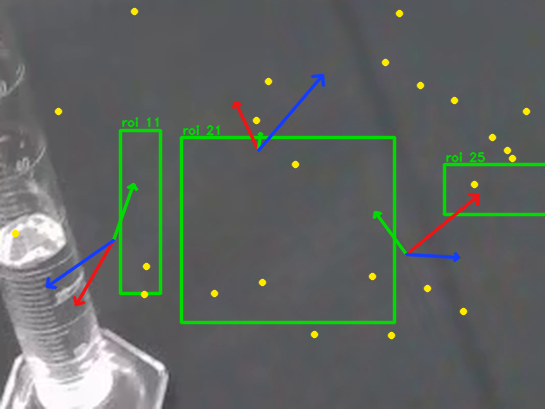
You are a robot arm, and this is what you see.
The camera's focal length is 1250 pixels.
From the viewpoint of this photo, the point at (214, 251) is 48.4cm away.
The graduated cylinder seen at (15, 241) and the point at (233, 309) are 12.1cm apart.
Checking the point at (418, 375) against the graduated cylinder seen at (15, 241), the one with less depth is the graduated cylinder seen at (15, 241).
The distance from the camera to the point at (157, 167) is 52.0cm.
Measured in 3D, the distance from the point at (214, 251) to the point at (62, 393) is 9.7cm.
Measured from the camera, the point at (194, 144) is 52.8cm away.
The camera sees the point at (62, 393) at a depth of 41.2cm.
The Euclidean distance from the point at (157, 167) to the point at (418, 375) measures 14.7cm.
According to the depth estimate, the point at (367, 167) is 51.1cm from the camera.
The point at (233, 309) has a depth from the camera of 46.3cm.
